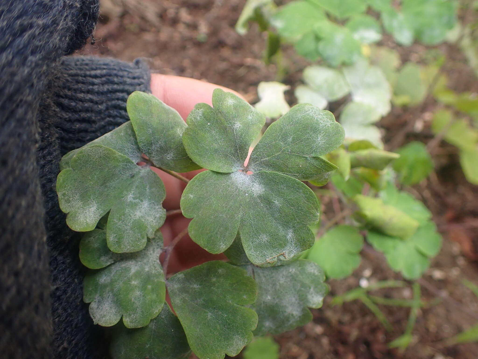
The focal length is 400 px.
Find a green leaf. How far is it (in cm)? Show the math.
Location: (250, 213)
Edge pixels: (181, 203), (314, 222)
Apparent size = √((314 - 181)² + (222 - 203)²) = 134 px
Real size ≈ 4.8 cm
Distance = focal length × real size / apparent size = 400 × 4.8 / 134 = 14.3 cm
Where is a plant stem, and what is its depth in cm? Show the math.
Location: (170, 249)
Edge pixels: (164, 277), (185, 227)
Apparent size = √((185 - 164)² + (277 - 227)²) = 54 px
Real size ≈ 2.2 cm
Distance = focal length × real size / apparent size = 400 × 2.2 / 54 = 16.3 cm
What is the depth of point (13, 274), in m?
0.127
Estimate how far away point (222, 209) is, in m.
0.144
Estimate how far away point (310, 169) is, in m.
0.147
